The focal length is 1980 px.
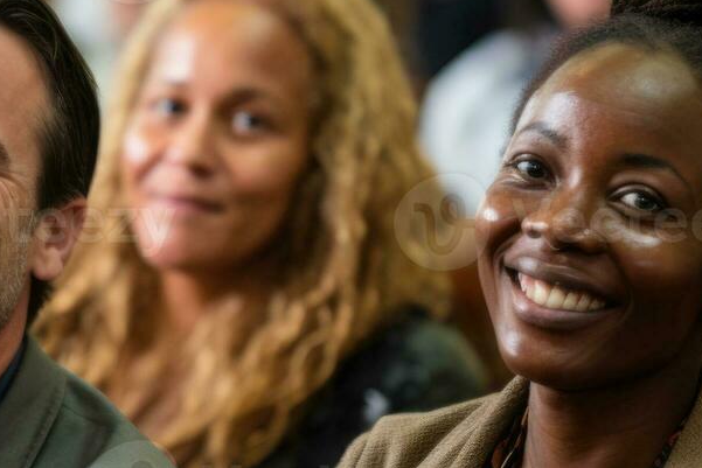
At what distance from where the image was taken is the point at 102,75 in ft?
15.0

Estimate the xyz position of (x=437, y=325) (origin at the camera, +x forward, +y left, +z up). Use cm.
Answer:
(282, -12, -13)

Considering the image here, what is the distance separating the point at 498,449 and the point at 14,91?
0.58 meters

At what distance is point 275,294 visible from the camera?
111 inches

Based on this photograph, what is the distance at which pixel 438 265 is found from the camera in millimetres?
2969

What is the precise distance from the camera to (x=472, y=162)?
14.1ft

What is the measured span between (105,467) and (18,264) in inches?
8.5

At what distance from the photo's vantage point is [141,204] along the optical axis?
2821mm

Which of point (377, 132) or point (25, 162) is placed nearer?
point (25, 162)

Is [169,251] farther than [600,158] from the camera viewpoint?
Yes

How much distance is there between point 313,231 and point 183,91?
10.8 inches

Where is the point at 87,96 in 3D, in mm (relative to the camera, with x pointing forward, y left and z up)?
(2033, 272, 142)

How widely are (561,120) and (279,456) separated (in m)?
1.09

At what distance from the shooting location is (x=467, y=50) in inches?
218

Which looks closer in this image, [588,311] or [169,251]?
[588,311]

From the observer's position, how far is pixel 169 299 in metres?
2.90

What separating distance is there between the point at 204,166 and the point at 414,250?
357 mm

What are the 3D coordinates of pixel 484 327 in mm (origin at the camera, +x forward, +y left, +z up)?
(3279, -218, -154)

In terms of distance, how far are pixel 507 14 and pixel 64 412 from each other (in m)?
2.99

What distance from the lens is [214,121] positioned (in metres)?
2.80

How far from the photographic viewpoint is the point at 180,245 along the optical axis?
2764 mm
